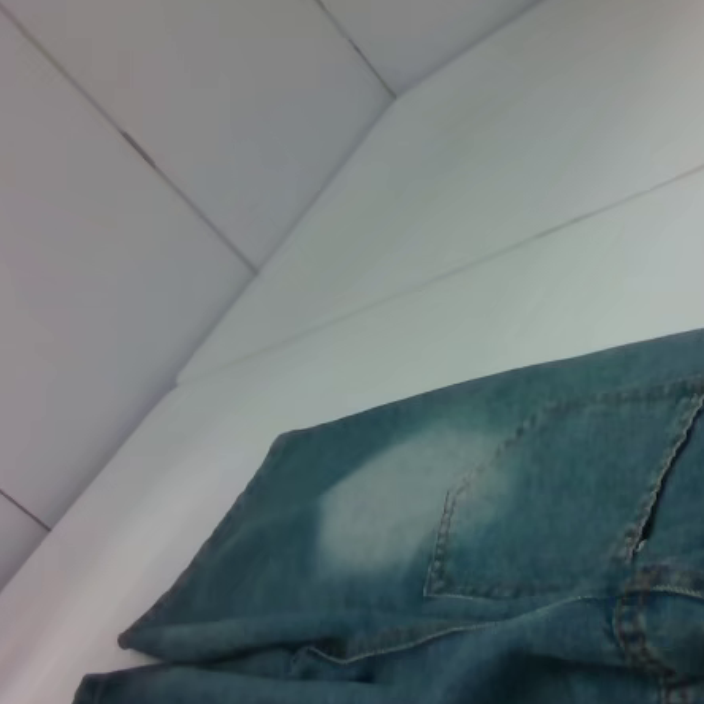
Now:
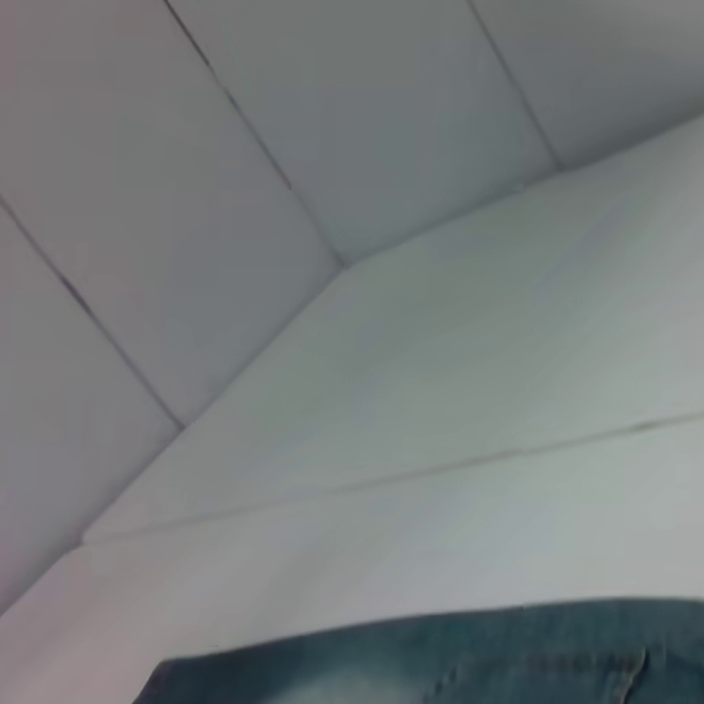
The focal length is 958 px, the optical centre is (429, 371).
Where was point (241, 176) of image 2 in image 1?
[281, 10]
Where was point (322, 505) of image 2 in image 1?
[404, 303]
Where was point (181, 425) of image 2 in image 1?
[255, 270]
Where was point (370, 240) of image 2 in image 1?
[419, 64]
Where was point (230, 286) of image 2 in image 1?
[285, 126]
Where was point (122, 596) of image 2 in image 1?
[224, 418]
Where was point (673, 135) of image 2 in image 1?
out of view
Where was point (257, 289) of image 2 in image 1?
[312, 127]
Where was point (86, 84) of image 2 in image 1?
out of view
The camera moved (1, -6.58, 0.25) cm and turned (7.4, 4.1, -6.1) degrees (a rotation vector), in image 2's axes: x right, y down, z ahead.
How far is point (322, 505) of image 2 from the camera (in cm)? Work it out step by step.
Same point in image 1: (404, 303)
Lens distortion: small
Without the rotation = (404, 303) rotated by (-7.4, -4.1, 6.1) degrees = (336, 421)
Shift in y = 421 − 505 = -84 px
Pixels from centre = 421 − 371 = 50 px
Depth = (focal length × move down − pixels from centre × move ahead) ÷ shift = (958 × (-6.58) − 50 × 0.25) ÷ (-84) = (-6303.64 − 12.5) ÷ (-84) = -6316.14 ÷ (-84) = 75.2 cm
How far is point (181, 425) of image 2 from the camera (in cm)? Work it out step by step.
Same point in image 1: (255, 270)
Lens distortion: small
Without the rotation = (255, 270) rotated by (-7.4, -4.1, 6.1) degrees = (190, 372)
Shift in y = 372 − 425 = -53 px
Pixels from centre = 372 − 371 = 1 px
Depth = (focal length × move down − pixels from centre × move ahead) ÷ shift = (958 × (-6.58) − 1 × 0.25) ÷ (-53) = (-6303.64 − 0.25) ÷ (-53) = -6303.89 ÷ (-53) = 118.9 cm
